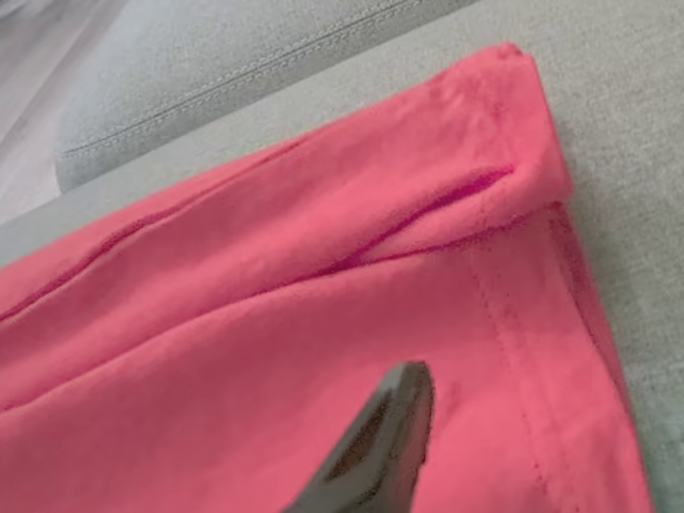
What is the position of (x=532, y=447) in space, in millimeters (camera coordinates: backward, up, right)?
(-120, -33, 32)

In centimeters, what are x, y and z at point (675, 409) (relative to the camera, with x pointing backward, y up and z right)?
(-12.1, -2.8, 6.0)

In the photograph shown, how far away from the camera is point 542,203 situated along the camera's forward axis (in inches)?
5.48

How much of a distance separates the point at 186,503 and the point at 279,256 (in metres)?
0.053

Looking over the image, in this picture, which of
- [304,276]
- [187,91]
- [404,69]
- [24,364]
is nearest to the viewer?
[304,276]

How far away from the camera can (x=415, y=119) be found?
0.163 metres

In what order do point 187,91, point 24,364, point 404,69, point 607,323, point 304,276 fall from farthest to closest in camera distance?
point 187,91 → point 404,69 → point 24,364 → point 304,276 → point 607,323

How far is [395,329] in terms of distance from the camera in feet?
0.492

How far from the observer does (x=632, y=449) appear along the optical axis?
11.1cm

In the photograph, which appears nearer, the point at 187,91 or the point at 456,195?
the point at 456,195

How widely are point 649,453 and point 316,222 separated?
84mm

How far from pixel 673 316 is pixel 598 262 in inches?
0.98

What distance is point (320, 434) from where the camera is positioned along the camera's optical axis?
14.9 cm

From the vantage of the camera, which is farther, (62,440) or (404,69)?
(404,69)

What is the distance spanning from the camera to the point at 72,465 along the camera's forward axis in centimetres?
16.8

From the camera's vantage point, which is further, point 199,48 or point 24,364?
point 199,48

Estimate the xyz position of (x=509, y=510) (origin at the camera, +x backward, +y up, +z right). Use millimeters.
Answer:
(-113, -41, 26)

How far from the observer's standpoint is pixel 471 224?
14.3cm

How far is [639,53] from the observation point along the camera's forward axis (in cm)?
21.1

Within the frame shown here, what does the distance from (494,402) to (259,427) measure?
51mm

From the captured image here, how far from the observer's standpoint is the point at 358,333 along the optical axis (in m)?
0.152
